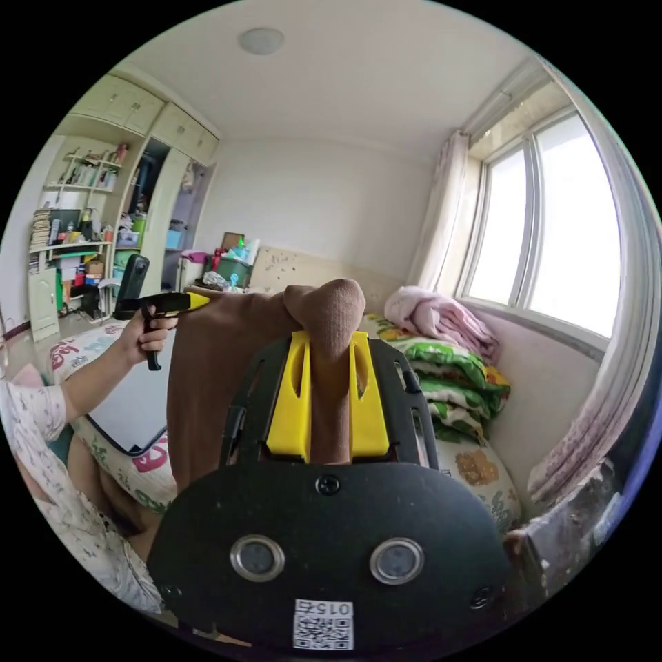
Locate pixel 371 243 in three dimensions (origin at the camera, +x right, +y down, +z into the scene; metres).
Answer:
(0.597, -1.428, 2.770)

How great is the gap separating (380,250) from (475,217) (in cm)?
145.7

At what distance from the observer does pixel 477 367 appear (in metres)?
0.792

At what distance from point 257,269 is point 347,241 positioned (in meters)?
1.468

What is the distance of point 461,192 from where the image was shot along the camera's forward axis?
62.87 inches

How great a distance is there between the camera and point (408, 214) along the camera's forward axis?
8.463 feet

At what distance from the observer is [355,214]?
2.665m

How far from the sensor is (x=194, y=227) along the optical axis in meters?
2.690

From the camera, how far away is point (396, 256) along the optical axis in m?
2.794

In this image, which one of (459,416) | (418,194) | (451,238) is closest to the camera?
(459,416)

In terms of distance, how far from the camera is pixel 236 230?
279.6 cm

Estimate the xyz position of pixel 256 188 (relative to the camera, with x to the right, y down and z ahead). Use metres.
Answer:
(-1.267, -2.495, 2.601)

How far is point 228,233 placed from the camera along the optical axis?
2.795 m

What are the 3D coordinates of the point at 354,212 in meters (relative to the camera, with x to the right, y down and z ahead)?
(0.336, -1.911, 2.656)

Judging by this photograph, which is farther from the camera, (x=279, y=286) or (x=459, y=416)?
(x=279, y=286)

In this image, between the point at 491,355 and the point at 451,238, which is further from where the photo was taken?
the point at 451,238

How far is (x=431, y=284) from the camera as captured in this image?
192.5 centimetres

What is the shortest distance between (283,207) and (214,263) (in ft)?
4.571

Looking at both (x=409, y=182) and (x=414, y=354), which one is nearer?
(x=414, y=354)

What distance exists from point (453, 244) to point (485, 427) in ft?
6.172

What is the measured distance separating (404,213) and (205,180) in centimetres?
355.0

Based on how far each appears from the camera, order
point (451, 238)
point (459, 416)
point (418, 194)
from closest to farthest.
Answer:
1. point (459, 416)
2. point (451, 238)
3. point (418, 194)

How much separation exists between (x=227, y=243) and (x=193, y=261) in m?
0.658
